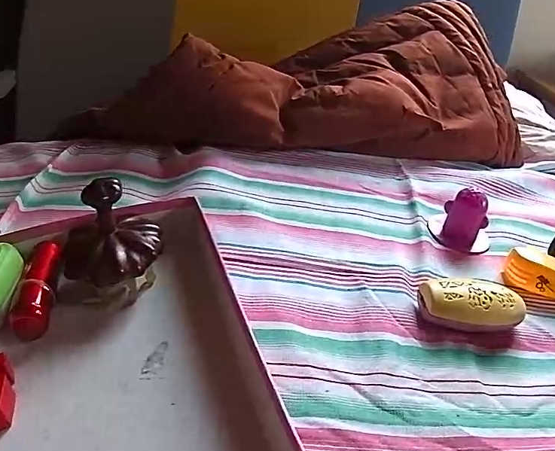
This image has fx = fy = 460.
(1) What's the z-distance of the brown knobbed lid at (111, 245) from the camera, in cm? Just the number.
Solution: 24.9
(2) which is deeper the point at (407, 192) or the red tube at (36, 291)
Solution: point at (407, 192)
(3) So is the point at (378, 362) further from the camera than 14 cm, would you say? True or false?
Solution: True
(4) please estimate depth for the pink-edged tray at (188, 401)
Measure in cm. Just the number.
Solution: 20.3
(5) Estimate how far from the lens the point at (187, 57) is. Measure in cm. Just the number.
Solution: 42.0
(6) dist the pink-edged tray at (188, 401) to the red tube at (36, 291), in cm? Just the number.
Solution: 11.1
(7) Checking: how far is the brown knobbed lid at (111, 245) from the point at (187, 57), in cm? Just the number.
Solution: 24.1
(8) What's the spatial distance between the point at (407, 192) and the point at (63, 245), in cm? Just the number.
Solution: 29.6
